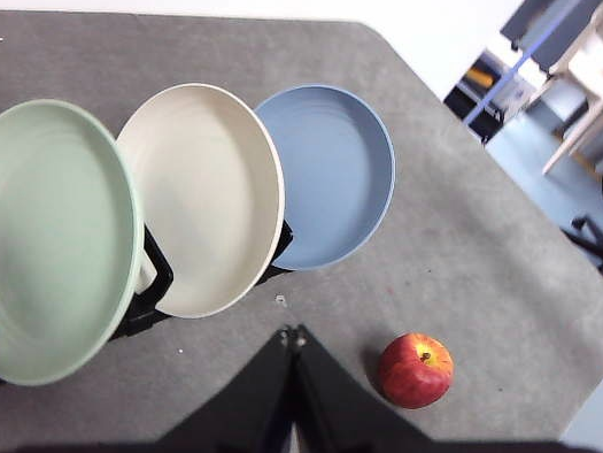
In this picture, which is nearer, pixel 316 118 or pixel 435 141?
pixel 316 118

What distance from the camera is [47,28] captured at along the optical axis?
0.665 metres

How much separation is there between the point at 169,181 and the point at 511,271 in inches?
21.47

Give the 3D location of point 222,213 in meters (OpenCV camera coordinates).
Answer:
(-0.070, -0.012, 0.459)

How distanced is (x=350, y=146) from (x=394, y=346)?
0.702 feet

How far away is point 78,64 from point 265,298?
377 mm

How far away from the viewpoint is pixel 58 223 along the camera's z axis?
0.392 meters

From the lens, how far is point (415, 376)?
0.513 meters

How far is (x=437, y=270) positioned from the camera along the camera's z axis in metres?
0.717

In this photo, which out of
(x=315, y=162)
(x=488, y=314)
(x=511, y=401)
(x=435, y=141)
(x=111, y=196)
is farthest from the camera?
(x=435, y=141)

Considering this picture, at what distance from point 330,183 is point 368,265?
0.152 meters

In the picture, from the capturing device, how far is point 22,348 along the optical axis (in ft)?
1.268

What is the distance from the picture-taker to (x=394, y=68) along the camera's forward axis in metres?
1.045

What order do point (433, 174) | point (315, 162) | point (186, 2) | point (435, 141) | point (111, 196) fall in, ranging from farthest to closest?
1. point (435, 141)
2. point (433, 174)
3. point (186, 2)
4. point (315, 162)
5. point (111, 196)

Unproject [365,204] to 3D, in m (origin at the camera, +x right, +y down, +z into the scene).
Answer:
(0.066, -0.023, 0.534)

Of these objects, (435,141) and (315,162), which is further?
(435,141)

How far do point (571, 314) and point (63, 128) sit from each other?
737mm

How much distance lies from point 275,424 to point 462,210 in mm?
784

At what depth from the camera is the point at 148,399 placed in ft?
1.441

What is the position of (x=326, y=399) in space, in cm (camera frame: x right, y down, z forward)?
(0.4, 3.0, 9.1)

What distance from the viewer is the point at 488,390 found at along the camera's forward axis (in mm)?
624

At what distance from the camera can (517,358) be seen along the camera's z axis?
680mm

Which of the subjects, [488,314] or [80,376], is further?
[488,314]
